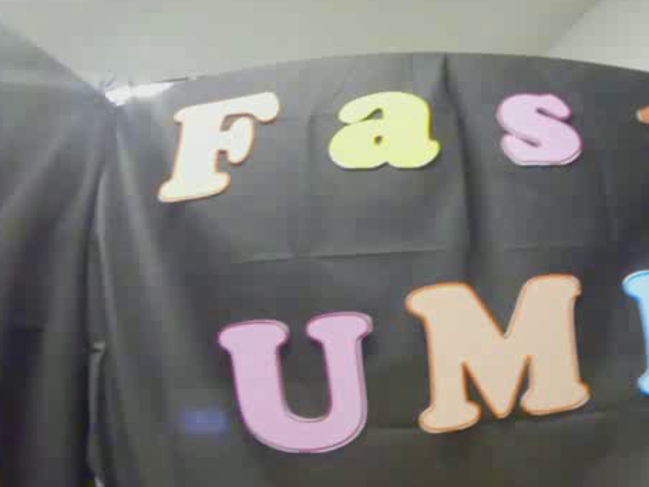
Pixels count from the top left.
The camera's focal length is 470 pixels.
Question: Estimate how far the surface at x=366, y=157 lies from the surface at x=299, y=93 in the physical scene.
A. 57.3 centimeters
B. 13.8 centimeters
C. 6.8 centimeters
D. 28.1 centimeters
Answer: D

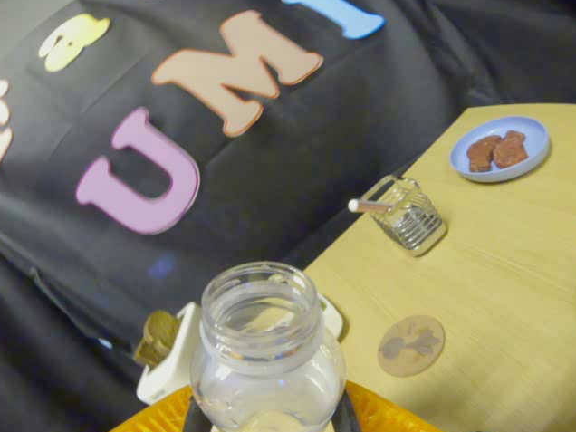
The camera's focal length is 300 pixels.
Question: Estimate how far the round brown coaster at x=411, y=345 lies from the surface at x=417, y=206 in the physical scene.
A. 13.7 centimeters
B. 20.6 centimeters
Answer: B

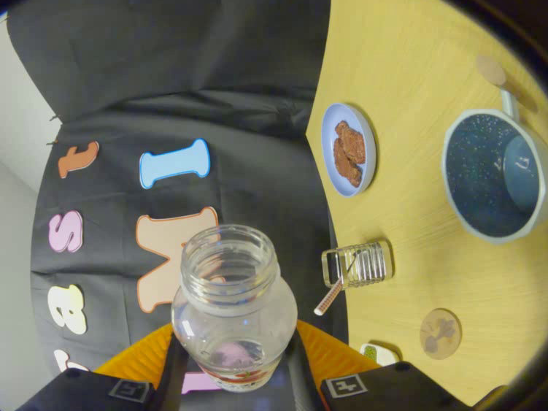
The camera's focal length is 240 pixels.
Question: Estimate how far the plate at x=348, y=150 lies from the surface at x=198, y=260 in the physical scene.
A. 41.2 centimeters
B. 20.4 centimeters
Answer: A

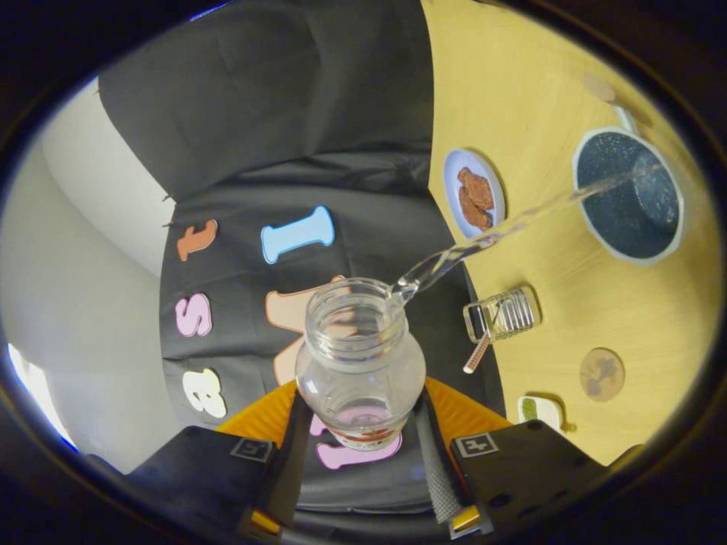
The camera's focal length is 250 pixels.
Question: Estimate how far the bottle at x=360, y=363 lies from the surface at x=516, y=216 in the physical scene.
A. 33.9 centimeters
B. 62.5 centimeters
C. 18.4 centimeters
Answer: A

